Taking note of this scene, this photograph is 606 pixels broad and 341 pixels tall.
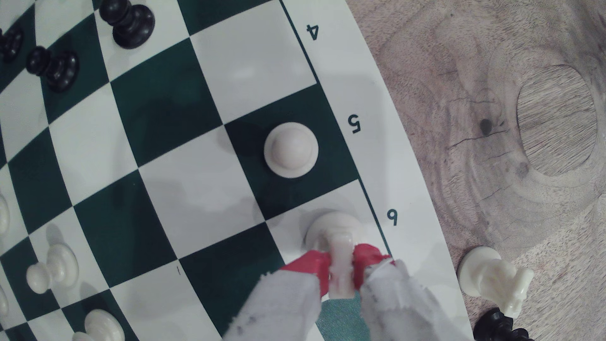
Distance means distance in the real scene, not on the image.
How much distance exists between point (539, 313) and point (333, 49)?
0.158m

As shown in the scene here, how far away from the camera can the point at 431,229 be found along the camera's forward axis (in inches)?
5.65

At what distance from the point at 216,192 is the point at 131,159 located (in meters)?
0.036

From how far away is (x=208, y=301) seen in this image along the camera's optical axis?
0.451 feet

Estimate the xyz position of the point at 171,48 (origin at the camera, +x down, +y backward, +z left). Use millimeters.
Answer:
(-49, -130, 56)

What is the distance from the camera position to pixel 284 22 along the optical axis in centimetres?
13.4

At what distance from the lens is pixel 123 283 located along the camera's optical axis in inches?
5.28

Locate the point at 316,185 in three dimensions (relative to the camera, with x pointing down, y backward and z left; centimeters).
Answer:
(0.3, -13.9, 0.1)

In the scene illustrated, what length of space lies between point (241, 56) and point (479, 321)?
0.149 m

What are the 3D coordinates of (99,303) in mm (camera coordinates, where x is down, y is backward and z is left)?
(54, -133, 94)

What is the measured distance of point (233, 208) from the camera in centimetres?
13.7

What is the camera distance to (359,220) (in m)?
0.141

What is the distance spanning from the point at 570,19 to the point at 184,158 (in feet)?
0.663

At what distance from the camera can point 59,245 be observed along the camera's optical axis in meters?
0.127

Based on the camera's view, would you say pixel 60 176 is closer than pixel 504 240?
Yes

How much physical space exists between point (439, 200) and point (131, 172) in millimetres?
119

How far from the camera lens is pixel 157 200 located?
13.4 cm

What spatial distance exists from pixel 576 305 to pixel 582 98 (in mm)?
113

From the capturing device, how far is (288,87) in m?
0.136
